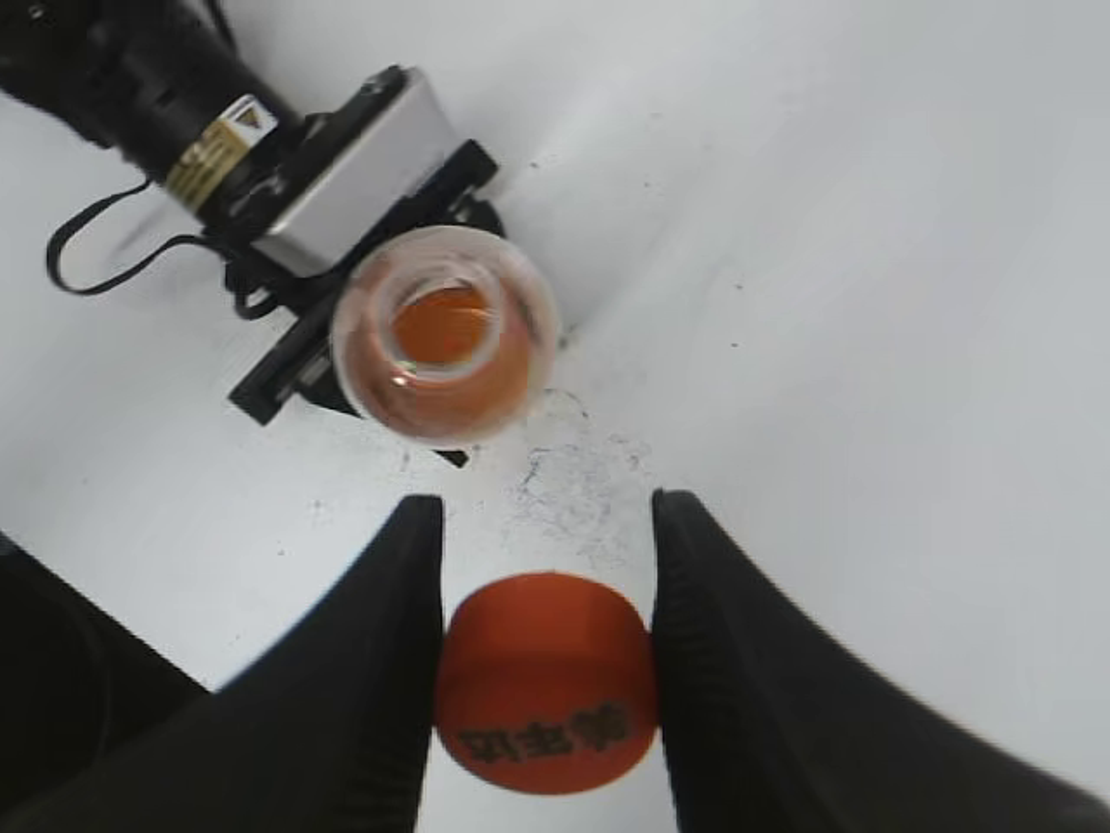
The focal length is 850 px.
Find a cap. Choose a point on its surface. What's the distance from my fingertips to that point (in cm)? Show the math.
Where the fingertips would meet: at (550, 562), depth ≈ 12.1 cm
Cap: at (547, 682), depth ≈ 10.5 cm
Ahead = object depth - fingertip depth = 10.5 - 12.1 = -1.6 cm
Right of the fingertips ≈ 0.0 cm
Down from the fingertips ≈ 1.1 cm
Total distance = √(ahead² + right² + down²) = √((-1.6)² + 0.0² + 1.1²) = 1.9 cm
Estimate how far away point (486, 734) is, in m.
0.109
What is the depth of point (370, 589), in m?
0.091
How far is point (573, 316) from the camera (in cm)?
40.9
